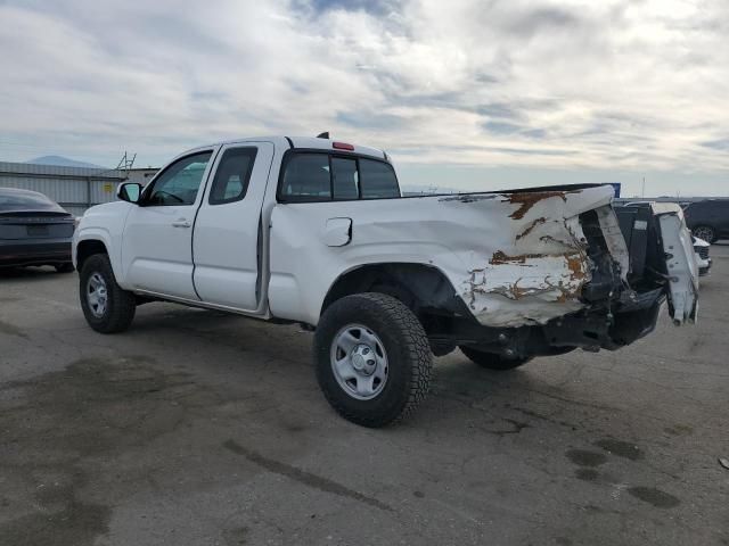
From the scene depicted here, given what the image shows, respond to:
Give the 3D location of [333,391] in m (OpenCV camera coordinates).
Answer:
(-0.21, 0.81, 4.16)

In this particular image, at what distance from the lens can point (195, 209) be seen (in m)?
5.23

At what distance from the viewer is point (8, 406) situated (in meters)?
4.25

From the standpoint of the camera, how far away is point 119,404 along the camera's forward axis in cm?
435

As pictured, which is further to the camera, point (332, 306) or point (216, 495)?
point (332, 306)

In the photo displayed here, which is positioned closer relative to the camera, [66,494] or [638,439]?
[66,494]

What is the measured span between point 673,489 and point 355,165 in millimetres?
3563

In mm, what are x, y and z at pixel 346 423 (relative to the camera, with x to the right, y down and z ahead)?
(-119, 1018, 4109)

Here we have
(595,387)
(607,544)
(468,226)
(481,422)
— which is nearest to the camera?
(607,544)

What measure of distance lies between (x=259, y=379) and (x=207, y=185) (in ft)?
5.58

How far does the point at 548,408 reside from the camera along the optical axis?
452 centimetres

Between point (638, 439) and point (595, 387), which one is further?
point (595, 387)

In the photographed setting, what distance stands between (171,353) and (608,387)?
3944 millimetres

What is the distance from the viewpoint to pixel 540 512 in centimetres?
300

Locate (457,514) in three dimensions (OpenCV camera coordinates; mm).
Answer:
(450, 1173, 2955)

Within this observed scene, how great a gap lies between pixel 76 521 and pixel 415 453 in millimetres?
1844

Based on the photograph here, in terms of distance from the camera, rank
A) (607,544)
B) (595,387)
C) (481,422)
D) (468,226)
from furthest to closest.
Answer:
(595,387), (481,422), (468,226), (607,544)

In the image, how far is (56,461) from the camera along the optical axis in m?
3.44

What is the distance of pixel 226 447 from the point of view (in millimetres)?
3678

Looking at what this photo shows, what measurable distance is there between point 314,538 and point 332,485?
518mm

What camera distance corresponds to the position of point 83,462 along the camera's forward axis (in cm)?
343

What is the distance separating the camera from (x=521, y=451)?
374 cm

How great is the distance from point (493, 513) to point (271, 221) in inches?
102
